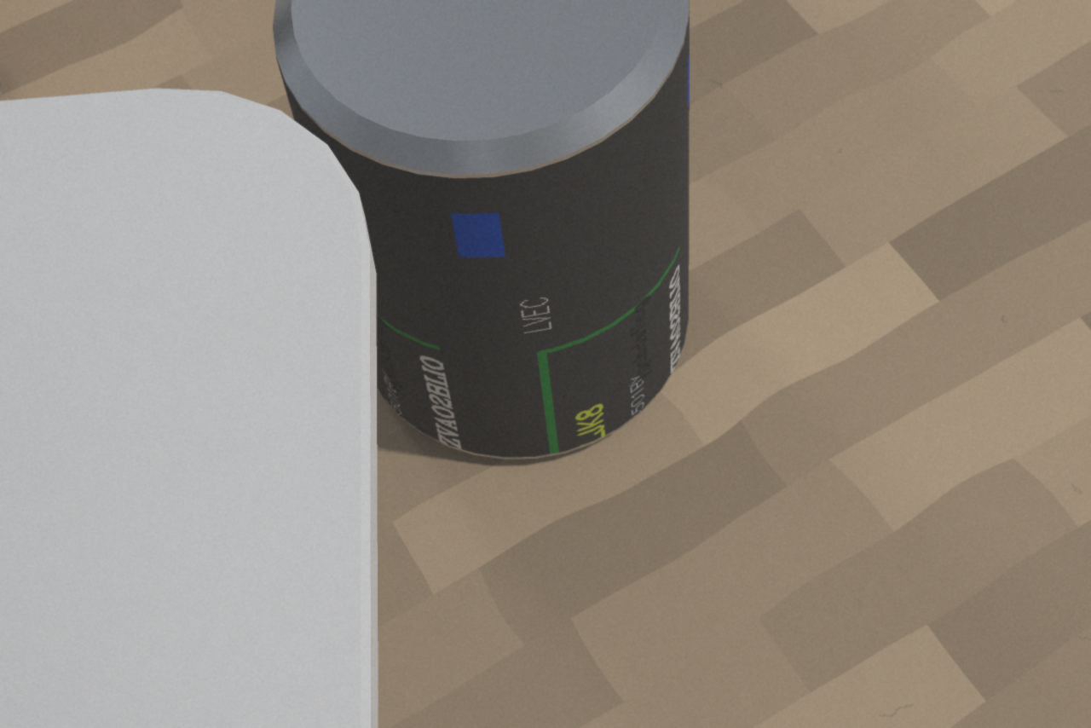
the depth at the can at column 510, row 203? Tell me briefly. Estimated at 31.9 centimeters.
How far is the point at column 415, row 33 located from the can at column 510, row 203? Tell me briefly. About 3.4 centimeters apart.
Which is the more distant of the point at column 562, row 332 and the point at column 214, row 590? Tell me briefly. That's the point at column 562, row 332.
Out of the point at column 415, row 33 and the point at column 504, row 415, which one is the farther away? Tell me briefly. The more distant is the point at column 504, row 415.
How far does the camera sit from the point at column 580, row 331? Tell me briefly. Close to 36.0 centimeters.
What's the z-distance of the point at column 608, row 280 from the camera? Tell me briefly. I'd estimate 35.0 centimeters.
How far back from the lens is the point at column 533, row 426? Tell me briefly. Somewhere near 38.7 centimeters.
